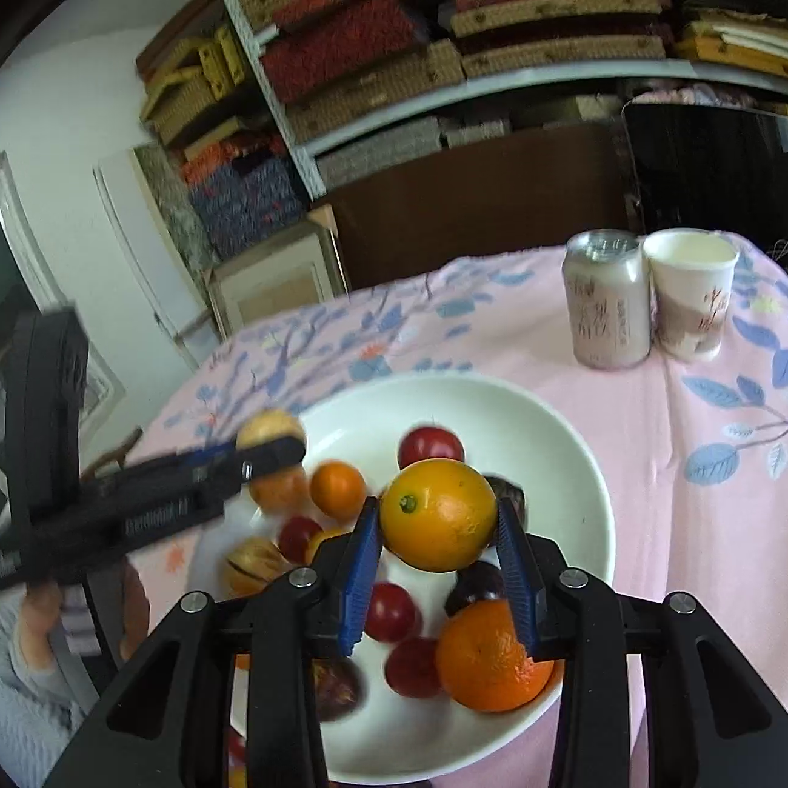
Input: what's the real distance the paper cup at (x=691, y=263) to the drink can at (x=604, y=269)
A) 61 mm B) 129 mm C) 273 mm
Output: A)
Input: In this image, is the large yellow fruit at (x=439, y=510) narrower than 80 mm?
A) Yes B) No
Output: A)
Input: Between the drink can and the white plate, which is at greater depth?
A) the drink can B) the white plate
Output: A)
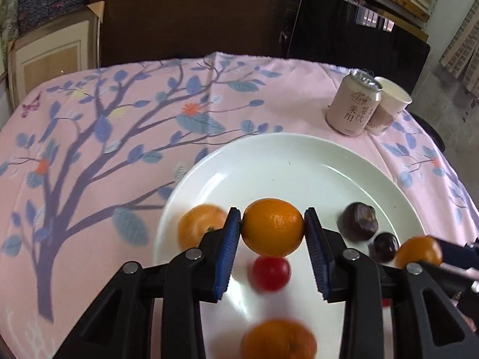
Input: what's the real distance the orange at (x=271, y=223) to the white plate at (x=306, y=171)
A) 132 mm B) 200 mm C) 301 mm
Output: A)
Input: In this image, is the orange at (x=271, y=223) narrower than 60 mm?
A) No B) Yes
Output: B)
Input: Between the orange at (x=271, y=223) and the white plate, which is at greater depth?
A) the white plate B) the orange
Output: A)
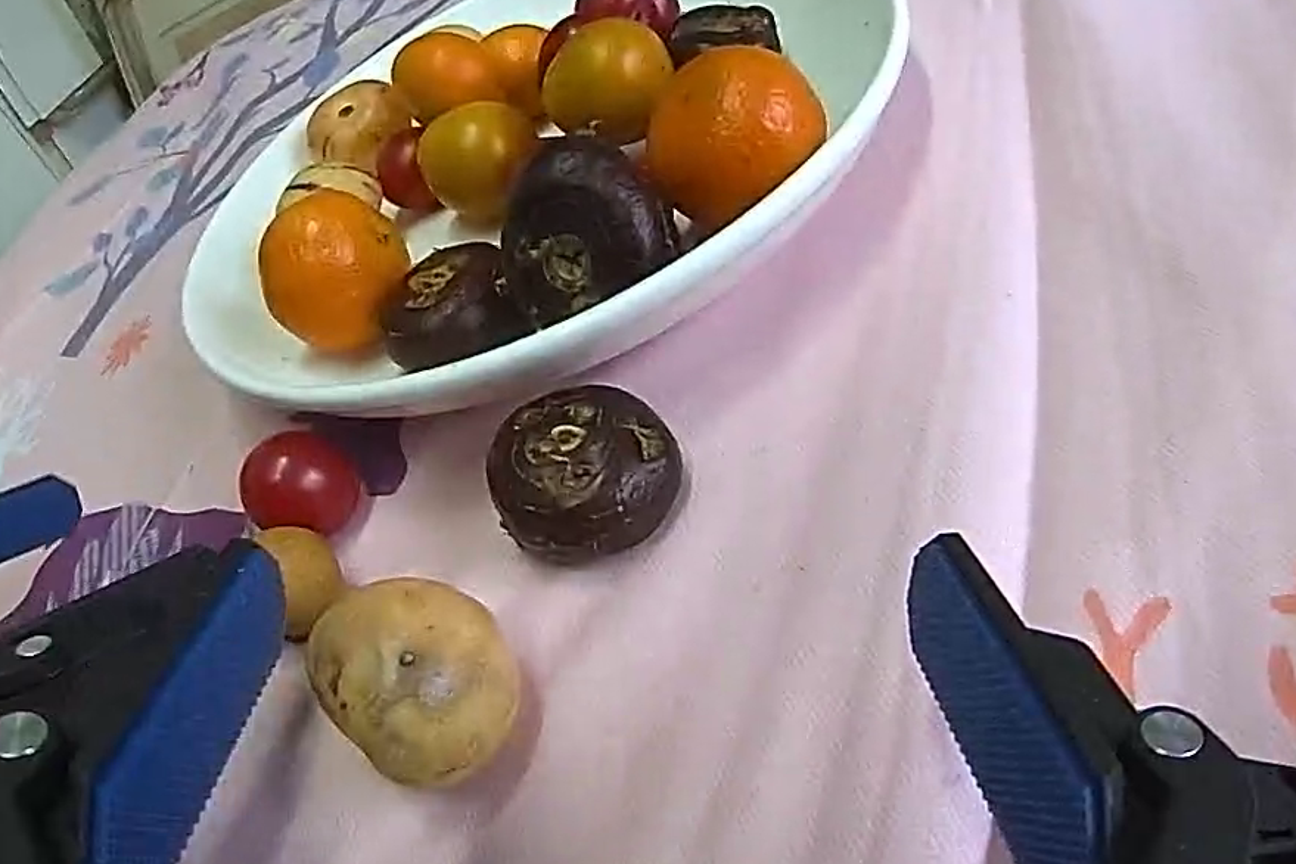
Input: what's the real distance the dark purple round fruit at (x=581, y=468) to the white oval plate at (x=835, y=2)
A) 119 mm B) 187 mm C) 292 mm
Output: B)
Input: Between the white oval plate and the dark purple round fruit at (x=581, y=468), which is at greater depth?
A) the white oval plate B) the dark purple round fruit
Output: A)
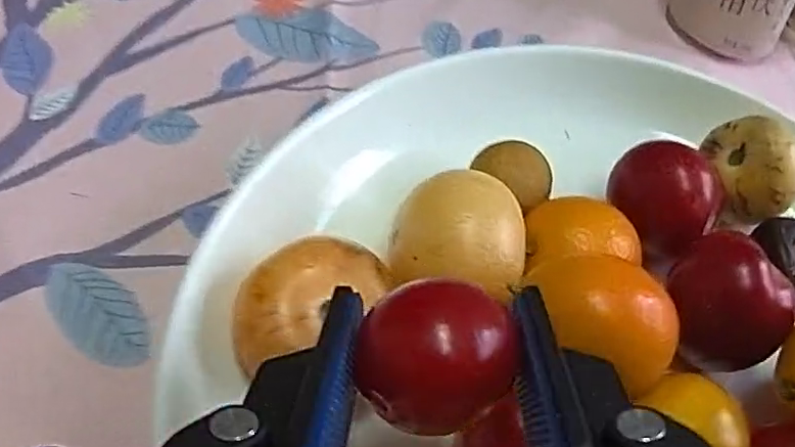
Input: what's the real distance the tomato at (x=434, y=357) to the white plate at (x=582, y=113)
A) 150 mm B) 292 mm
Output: A)
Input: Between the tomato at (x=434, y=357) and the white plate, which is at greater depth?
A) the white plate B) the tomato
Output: A)
